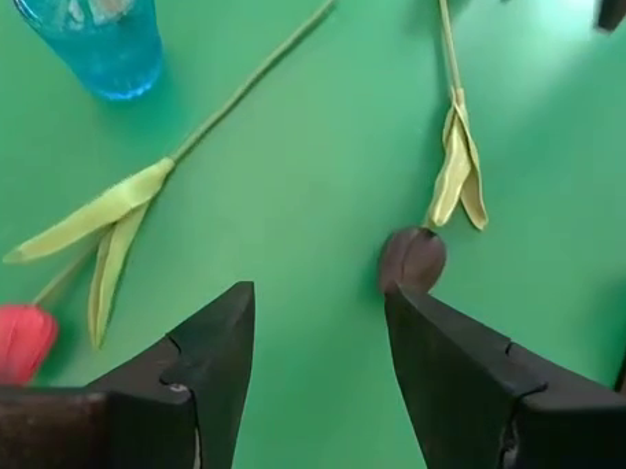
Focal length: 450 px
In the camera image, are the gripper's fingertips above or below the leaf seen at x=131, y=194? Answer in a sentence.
In the camera image, the gripper's fingertips are below the leaf seen at x=131, y=194.

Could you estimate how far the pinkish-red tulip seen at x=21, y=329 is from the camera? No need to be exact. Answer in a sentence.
Seen from the camera, the pinkish-red tulip seen at x=21, y=329 lies at a depth of 9 in.

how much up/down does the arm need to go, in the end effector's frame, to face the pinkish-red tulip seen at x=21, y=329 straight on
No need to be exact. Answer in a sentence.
For the arm to point straight at the pinkish-red tulip seen at x=21, y=329, its up/down shift in the gripper's own frame is 3 in down.

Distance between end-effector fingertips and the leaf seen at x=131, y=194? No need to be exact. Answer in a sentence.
The Euclidean distance from the gripper fingertips to the leaf seen at x=131, y=194 is 7 in.

